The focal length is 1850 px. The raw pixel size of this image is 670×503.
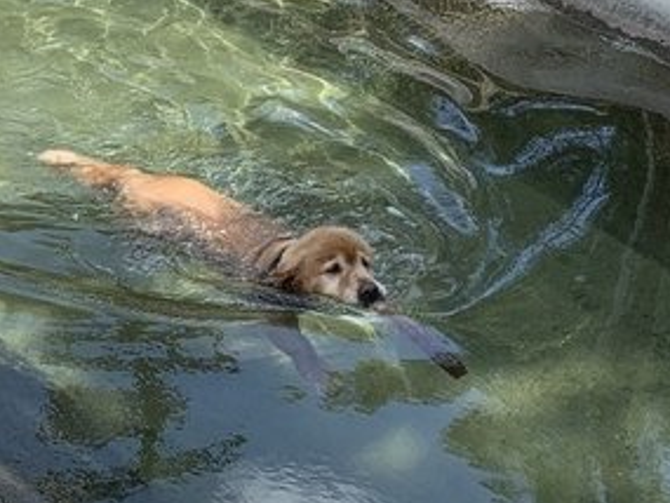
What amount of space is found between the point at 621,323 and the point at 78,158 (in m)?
2.93

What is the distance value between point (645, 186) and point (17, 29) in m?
4.12

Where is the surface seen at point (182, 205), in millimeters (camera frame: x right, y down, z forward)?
(-731, -219, 8811)

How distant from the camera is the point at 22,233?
28.9ft

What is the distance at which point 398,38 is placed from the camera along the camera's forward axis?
1201 centimetres

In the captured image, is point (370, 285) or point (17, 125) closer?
point (370, 285)

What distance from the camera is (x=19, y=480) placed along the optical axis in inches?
273

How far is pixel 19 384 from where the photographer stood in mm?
7621

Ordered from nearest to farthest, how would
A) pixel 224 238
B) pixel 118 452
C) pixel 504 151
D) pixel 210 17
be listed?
pixel 118 452
pixel 224 238
pixel 504 151
pixel 210 17

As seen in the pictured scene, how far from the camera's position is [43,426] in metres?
7.34

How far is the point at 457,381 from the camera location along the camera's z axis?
7.97 meters

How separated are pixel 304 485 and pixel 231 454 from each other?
0.35 m

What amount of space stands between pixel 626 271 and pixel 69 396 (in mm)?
2961

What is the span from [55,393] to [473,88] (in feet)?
14.5

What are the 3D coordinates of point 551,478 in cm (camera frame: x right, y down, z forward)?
(85, 89, 735)

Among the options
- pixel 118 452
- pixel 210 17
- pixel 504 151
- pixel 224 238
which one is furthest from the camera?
pixel 210 17

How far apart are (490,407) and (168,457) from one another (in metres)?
1.42

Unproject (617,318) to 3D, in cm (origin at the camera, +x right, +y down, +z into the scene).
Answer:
(131, 31, 864)

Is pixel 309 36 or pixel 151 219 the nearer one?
pixel 151 219

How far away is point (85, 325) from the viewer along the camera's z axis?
8141 millimetres

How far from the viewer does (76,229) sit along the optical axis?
886 cm

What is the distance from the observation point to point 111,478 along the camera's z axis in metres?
7.06

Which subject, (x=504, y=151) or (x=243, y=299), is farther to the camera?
(x=504, y=151)
